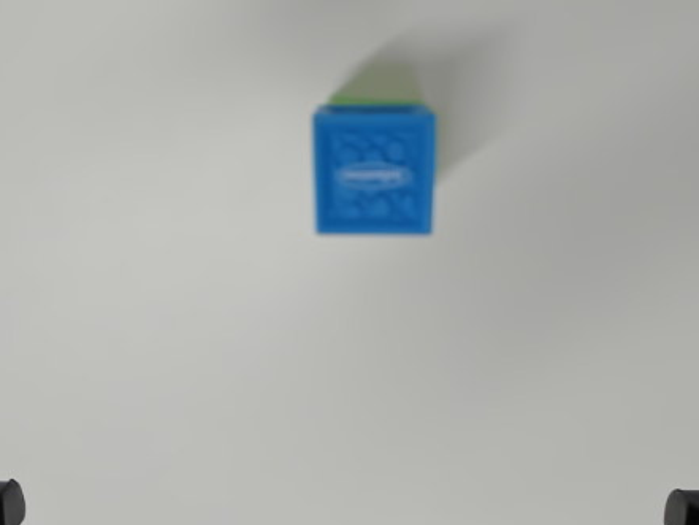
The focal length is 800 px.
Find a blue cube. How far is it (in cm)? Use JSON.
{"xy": [374, 153], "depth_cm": 35.8}
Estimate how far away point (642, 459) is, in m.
0.514
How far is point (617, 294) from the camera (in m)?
0.480
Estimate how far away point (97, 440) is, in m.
0.520
